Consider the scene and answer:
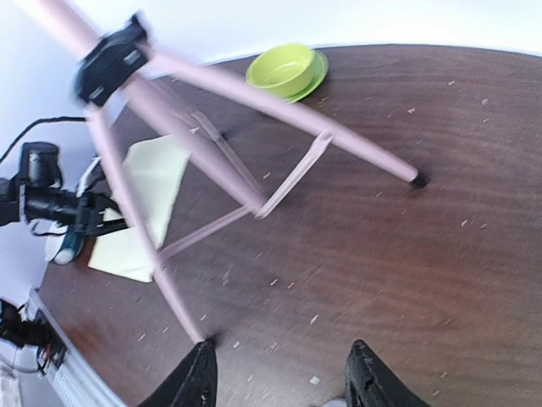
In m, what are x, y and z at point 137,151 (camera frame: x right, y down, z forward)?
(-0.310, -0.113, 0.592)

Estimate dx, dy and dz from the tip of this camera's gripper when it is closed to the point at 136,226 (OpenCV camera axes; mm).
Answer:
(-109, -35, 113)

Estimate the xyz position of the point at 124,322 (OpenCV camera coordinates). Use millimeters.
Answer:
(-247, 198, 400)

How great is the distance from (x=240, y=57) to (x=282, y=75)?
0.618ft

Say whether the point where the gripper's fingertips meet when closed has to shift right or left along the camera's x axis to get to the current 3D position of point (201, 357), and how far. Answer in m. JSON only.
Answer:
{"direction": "left", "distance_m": 0.025}

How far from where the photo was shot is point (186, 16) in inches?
20.97

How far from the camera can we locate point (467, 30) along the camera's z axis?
34.8 cm

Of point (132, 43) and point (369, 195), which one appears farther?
point (369, 195)

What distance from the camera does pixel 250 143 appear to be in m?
0.447

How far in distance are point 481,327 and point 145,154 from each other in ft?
2.101

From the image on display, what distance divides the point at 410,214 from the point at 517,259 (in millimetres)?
136

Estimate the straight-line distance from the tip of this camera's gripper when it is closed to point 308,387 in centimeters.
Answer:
22.4

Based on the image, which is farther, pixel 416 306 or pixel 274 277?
pixel 274 277

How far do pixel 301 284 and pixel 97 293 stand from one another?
0.399 m

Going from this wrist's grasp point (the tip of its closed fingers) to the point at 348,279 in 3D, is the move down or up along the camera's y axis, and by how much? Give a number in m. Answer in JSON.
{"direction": "down", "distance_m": 0.030}

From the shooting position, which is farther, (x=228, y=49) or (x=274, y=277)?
(x=228, y=49)

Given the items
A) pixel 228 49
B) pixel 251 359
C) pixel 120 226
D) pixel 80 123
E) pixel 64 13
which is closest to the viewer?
pixel 64 13

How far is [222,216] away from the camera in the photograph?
407mm

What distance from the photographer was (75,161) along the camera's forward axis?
2.261 ft

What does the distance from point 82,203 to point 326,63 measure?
470 millimetres

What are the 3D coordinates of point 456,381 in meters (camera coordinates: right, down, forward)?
(0.177, 0.176, 0.203)

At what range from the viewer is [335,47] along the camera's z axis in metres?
0.474

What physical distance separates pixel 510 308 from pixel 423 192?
16.5 centimetres

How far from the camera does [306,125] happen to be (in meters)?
0.216

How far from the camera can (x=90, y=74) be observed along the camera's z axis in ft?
0.454

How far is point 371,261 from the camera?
297 mm

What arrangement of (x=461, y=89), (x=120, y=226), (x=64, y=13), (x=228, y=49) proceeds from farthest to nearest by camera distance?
(x=228, y=49) > (x=120, y=226) > (x=461, y=89) > (x=64, y=13)
